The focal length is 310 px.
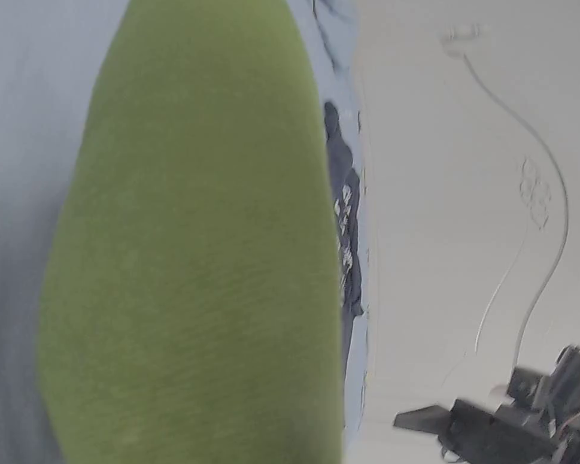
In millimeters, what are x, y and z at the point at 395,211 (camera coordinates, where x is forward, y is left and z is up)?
(985, -330, 69)

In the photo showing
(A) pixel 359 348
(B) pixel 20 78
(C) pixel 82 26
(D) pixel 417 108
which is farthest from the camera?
(D) pixel 417 108

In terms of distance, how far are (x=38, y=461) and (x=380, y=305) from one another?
0.927m

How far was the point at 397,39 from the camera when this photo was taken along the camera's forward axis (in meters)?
1.192

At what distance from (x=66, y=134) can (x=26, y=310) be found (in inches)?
2.93

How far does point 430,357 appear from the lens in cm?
81.6

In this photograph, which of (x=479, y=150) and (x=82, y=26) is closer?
(x=82, y=26)

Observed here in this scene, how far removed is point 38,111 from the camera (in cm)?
9.6

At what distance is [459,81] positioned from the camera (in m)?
1.045

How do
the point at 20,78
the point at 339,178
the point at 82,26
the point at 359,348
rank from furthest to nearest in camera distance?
the point at 359,348 > the point at 339,178 > the point at 82,26 > the point at 20,78

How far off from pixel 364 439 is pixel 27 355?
96.4cm

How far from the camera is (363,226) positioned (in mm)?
925

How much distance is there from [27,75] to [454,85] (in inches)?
49.74

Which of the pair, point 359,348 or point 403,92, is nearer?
point 359,348

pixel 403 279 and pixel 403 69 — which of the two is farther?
pixel 403 69

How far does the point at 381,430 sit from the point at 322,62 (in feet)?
3.165

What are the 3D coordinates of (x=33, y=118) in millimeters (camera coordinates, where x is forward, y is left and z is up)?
(94, 95, 50)

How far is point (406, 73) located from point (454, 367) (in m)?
1.012

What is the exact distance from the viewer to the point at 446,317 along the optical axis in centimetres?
83.6

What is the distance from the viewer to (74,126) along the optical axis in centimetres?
11.2

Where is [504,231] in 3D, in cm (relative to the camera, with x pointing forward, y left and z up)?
(85.1, -62.9, 2.5)

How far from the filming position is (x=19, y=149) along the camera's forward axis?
0.287 ft

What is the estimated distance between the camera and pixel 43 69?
9.8cm
